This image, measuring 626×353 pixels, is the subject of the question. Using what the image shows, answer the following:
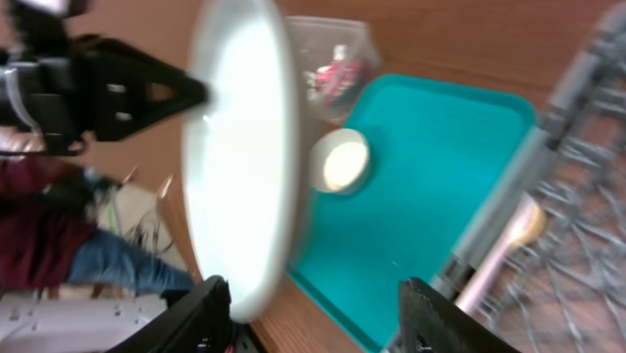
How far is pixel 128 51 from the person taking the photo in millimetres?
239

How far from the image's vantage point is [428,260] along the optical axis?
452mm

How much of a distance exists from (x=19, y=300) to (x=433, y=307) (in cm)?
50.2

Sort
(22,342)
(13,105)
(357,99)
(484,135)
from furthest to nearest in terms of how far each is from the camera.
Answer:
(357,99) > (484,135) > (22,342) > (13,105)

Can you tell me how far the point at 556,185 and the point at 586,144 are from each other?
59mm

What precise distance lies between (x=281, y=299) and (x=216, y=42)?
45.9cm

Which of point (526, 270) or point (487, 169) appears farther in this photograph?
point (487, 169)

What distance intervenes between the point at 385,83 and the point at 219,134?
44.4 cm

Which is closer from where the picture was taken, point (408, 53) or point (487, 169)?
point (487, 169)

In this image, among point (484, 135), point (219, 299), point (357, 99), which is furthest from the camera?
point (357, 99)

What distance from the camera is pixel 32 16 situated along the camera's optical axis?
0.206m

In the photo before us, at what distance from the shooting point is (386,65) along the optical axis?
0.652m

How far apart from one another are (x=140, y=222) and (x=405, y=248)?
9.403 feet

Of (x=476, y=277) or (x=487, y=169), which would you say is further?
(x=487, y=169)

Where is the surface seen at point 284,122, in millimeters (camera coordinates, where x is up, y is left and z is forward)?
(22, 12, 131)

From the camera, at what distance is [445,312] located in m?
0.069

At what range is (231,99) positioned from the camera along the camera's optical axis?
0.788ft

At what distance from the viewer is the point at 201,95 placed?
259 mm

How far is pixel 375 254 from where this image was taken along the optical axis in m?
0.502

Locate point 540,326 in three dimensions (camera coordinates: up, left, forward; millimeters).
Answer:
(-161, -245, 349)

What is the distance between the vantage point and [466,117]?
0.502 m

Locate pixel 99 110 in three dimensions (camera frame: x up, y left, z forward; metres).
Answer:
(0.048, 0.154, 0.234)

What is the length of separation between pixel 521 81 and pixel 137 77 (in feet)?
1.648
